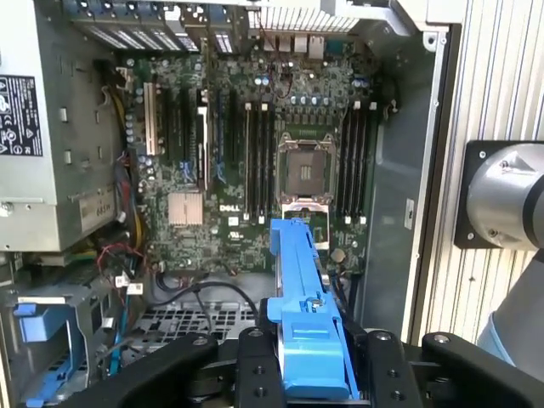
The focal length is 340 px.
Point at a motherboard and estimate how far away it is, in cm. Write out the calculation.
Location: (242, 140)
Edges: (137, 164), (371, 157)
Span in pixels = √((371 − 137)² + (164 − 157)²) = 234 px
True span ≈ 31.1 cm
Depth = focal length × true span / span in pixels = 340 × 31.1 / 234 = 45.2 cm
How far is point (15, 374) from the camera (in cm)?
34.8
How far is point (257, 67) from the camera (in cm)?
41.9
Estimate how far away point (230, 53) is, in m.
0.416
